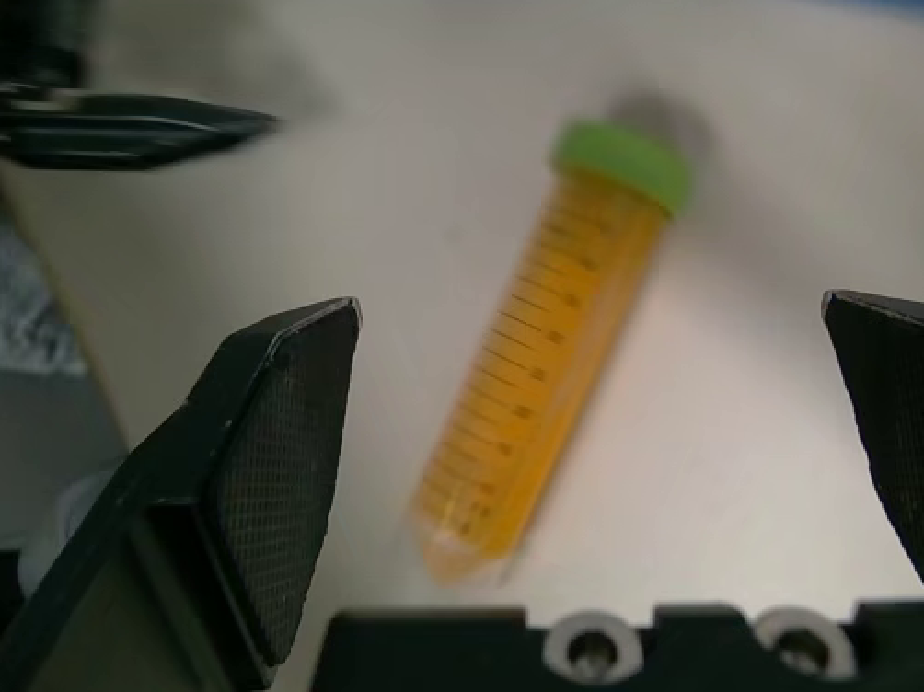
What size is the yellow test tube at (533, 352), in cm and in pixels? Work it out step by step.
Real size ≈ 12.0 cm
Edge pixels: (429, 568), (640, 135)
Size in the image = √((640 − 429)² + (568 − 135)²) = 482 px
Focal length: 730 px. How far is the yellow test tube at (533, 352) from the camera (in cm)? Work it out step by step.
Depth = focal length × real size / size in the image = 730 × 12.0 / 482 = 18.2 cm
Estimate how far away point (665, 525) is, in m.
0.169
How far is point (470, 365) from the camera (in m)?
0.191
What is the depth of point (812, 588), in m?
0.155
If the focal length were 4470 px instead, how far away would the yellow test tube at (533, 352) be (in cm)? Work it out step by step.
Depth = focal length × real size / size in the image = 4470 × 12.0 / 482 = 111.3 cm
